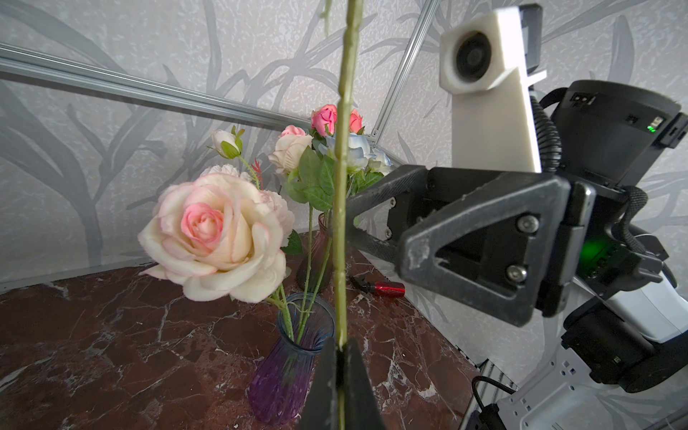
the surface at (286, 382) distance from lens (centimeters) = 39.2
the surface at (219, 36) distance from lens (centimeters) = 49.2
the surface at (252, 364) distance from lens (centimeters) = 50.5
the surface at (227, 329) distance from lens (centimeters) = 54.1
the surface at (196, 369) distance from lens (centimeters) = 46.0
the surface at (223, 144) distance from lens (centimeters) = 26.5
